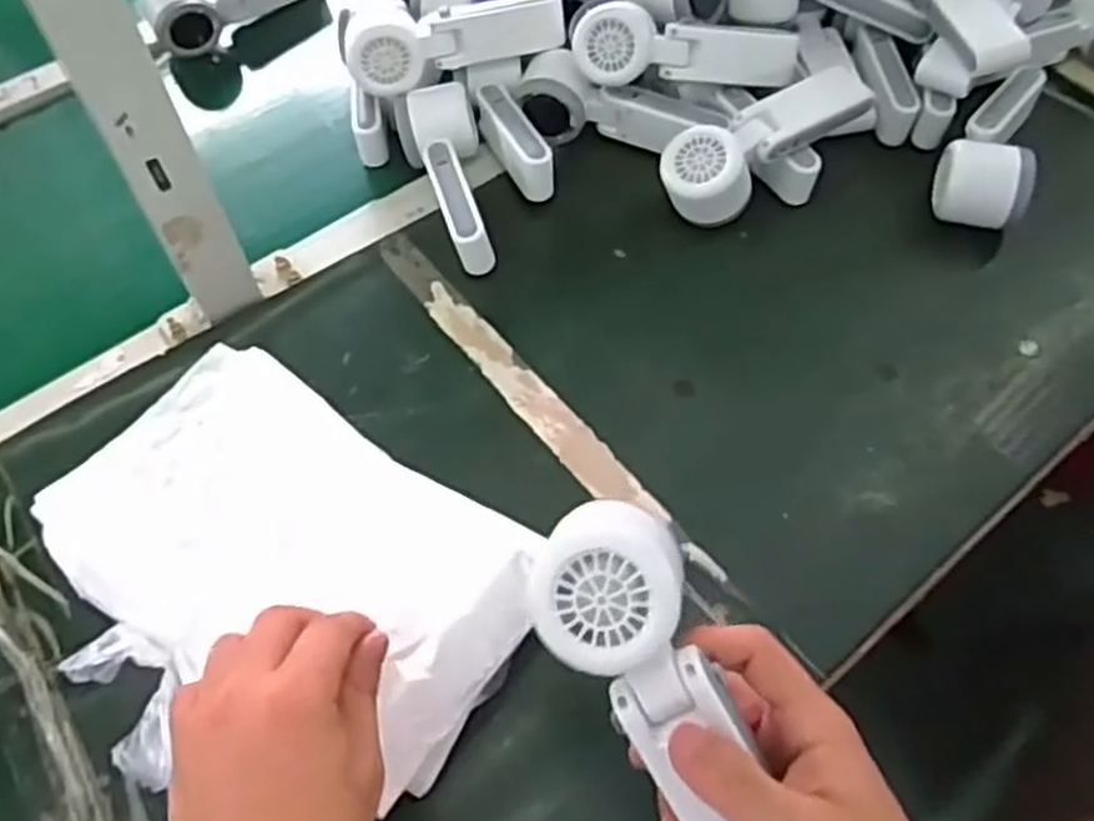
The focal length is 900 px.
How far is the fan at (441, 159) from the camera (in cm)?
66.1
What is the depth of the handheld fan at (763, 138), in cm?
66.4
